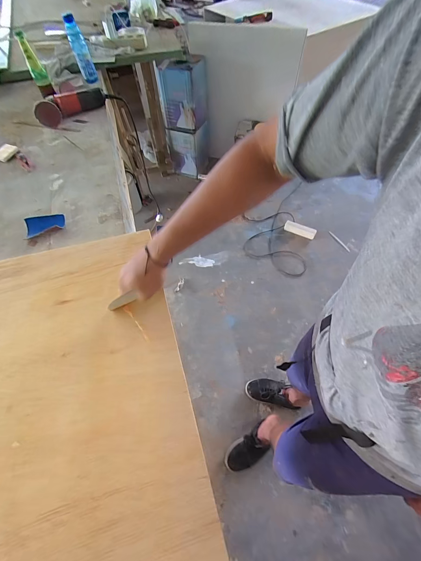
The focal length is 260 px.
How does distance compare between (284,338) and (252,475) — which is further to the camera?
(284,338)

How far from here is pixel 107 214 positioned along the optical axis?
725 mm

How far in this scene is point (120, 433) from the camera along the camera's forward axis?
418 mm

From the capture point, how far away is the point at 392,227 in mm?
210

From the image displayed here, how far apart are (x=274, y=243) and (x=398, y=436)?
150.3cm

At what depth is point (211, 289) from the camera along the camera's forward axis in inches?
59.93

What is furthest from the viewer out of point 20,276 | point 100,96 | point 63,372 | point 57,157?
point 100,96

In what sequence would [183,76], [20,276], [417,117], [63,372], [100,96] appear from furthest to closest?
1. [183,76]
2. [100,96]
3. [20,276]
4. [63,372]
5. [417,117]

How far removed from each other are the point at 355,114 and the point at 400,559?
1.465 m

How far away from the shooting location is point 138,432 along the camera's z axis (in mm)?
419

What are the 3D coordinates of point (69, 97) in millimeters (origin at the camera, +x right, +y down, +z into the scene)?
(-526, -683, 960)

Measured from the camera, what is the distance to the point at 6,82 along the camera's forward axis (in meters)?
1.200

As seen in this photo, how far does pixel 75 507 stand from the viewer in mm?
368

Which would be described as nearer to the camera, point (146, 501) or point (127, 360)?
point (146, 501)

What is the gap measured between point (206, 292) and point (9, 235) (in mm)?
983

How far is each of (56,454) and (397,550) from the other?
4.250 feet

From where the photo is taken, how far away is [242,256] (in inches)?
65.46

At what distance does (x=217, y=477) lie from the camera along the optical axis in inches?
41.25

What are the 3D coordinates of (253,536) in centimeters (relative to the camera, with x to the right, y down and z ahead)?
(16.0, 95.1, 95.1)

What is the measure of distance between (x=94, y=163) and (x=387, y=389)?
38.03 inches

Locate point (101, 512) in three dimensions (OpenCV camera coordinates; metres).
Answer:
(-0.157, 0.331, 0.365)

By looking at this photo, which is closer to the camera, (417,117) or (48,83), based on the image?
(417,117)

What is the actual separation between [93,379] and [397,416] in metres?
0.452
